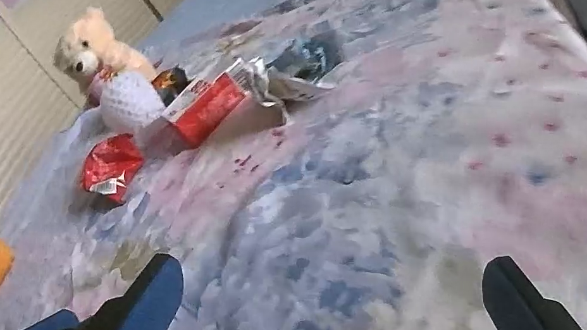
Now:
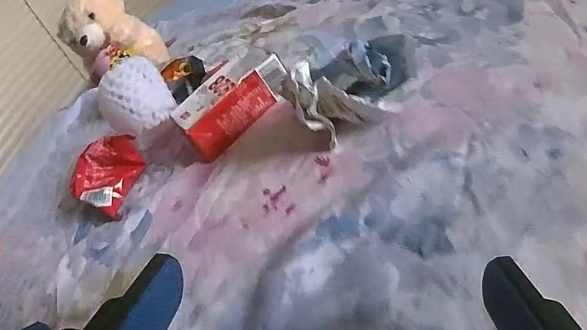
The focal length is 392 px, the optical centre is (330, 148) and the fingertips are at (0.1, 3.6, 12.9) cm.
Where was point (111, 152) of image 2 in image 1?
[114, 150]
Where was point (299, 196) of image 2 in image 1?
[260, 159]
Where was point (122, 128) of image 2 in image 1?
[122, 128]
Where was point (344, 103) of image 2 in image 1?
[289, 85]
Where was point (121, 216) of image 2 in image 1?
[125, 201]
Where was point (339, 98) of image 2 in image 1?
[285, 81]
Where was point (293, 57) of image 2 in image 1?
[255, 58]
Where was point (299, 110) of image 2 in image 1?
[257, 96]
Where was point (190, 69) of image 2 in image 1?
[175, 79]
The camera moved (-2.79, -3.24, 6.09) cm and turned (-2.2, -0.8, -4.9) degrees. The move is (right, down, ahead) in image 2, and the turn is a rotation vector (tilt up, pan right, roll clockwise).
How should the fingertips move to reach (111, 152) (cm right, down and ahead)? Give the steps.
Same point in image 1: (114, 150)
Lens distortion: too large to triangulate
Depth: about 27.2 cm
Right of the camera: about -17.1 cm
Down from the camera: about 0.3 cm
Offset = (right, down, depth) - fingertips = (-17.1, 0.3, 27.2) - (0.1, 3.6, 12.9) = (-17.2, -3.3, 14.3) cm
Is that point where the fingertips would close? no
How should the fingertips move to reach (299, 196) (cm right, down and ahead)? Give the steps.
Same point in image 1: (260, 159)
Lens distortion: small
With the camera's turn undone = (260, 159) rotated by (2.2, 0.8, 4.9) degrees = (266, 138)
Parallax in y = 138 - 196 = -58 px
Pixels from centre = 138 - 148 = -10 px
Depth = (focal length * move down - pixels from centre * move ahead) / parallax = (392 * (-3.24) - (-10) * 6.09) / (-58) = (-1270.08 - (-60.9)) / (-58) = -1209.18 / (-58) = 20.8 cm
Right of the camera = (x - centre x) * depth / focal length = (299 - 330) * 20.8 / 392 = -1.6 cm
Down from the camera = (y - centre y) * depth / focal length = (196 - 148) * 20.8 / 392 = 2.5 cm
Offset = (right, down, depth) - fingertips = (-1.6, 2.5, 20.8) - (0.1, 3.6, 12.9) = (-1.7, -1.1, 7.9) cm
Is that point where the fingertips would close? no
